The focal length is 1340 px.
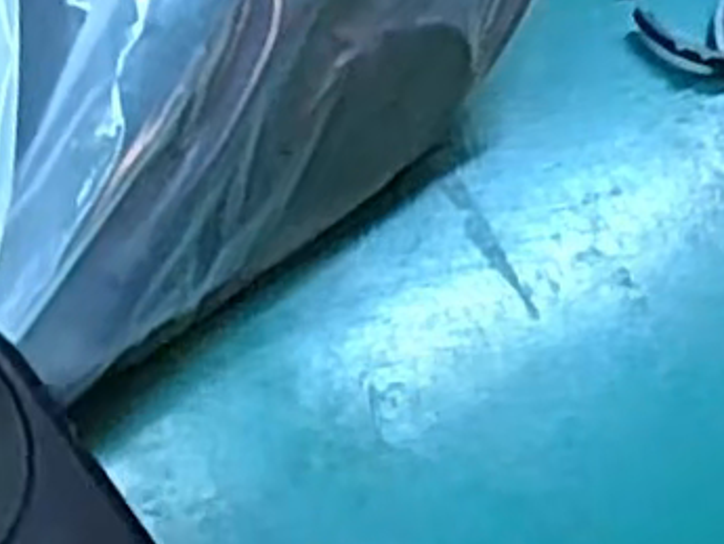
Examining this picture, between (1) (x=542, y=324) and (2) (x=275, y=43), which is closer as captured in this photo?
(2) (x=275, y=43)

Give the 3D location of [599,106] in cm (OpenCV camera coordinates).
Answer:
(6.3, -4.4, 37.0)

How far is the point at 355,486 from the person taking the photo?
12.61 inches

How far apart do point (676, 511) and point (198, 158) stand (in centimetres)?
13.9

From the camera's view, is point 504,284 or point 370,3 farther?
point 504,284

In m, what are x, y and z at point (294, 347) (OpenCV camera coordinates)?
(-0.017, 0.019, 0.336)

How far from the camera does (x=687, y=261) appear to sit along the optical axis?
13.80 inches

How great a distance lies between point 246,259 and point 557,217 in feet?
0.276

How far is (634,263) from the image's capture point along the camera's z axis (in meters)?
0.350

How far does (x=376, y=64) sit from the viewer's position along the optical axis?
1.020ft

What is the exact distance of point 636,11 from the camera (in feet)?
1.250

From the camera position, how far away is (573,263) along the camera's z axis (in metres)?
0.350

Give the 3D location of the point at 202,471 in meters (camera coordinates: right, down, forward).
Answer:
(-0.038, 0.048, 0.319)

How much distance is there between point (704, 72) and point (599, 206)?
0.165ft

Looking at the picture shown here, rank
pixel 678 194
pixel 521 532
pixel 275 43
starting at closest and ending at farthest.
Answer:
pixel 275 43
pixel 521 532
pixel 678 194

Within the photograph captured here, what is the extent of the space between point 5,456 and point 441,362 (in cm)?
13.5

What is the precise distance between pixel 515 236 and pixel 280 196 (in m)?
0.069

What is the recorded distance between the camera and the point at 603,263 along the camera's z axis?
1.148 ft

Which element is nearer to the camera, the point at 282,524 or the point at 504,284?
the point at 282,524

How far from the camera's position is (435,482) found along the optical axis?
1.057 feet

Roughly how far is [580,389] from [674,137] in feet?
0.253

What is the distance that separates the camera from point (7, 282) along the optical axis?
28.2cm

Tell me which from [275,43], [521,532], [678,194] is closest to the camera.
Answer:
[275,43]
